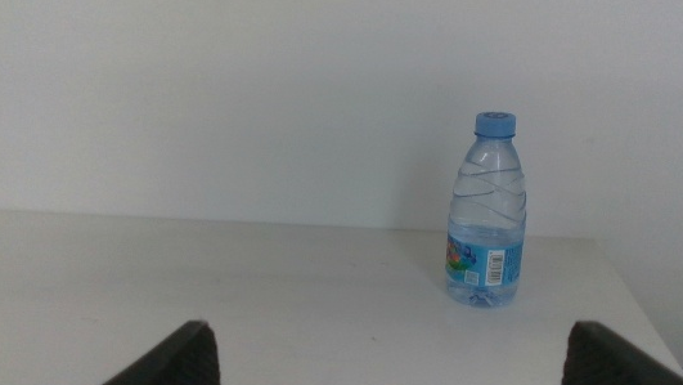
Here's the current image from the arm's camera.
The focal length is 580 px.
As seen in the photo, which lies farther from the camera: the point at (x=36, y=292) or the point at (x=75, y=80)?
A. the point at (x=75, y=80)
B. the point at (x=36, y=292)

A

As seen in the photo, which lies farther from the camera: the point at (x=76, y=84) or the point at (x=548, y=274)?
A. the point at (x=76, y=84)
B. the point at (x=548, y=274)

A

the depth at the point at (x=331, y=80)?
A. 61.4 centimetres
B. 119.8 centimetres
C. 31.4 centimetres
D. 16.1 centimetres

A

